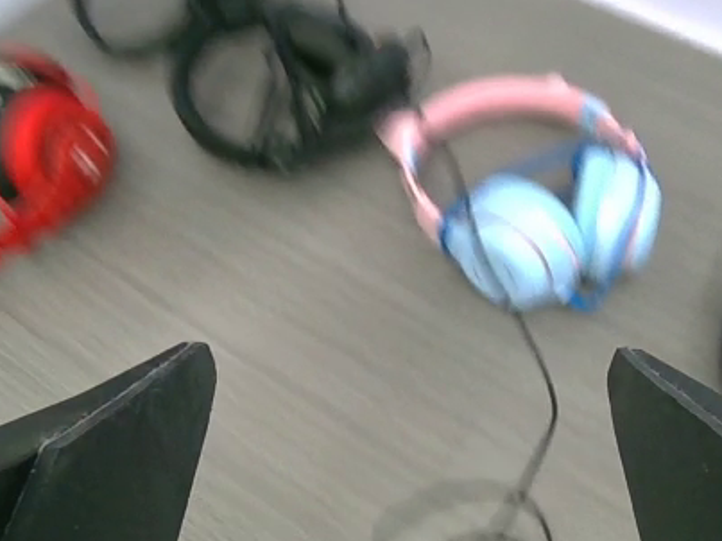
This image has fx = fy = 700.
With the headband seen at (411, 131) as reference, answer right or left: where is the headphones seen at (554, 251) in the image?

right

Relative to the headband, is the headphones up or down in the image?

down

